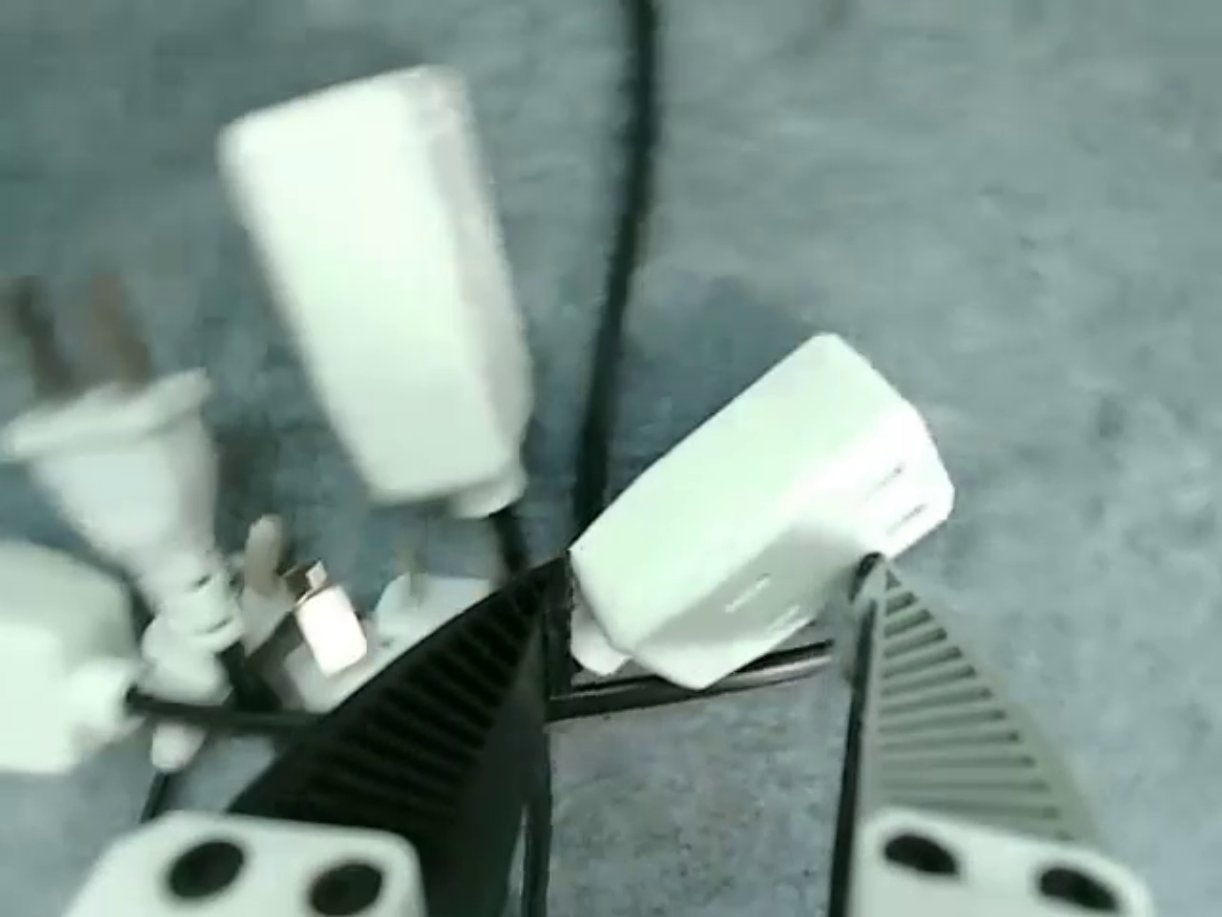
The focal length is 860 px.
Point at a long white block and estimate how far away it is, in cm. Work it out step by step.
Location: (382, 285)
Edge pixels: (332, 86), (439, 499)
Size in the image = √((439 − 332)² + (499 − 86)²) = 427 px
Real size ≈ 4.8 cm
Distance = focal length × real size / size in the image = 860 × 4.8 / 427 = 9.7 cm
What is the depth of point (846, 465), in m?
0.102
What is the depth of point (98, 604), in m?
0.126
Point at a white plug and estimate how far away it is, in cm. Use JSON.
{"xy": [115, 421], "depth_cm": 10.3}
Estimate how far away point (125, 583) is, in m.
0.146
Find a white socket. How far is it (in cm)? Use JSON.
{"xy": [755, 516], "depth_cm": 10.3}
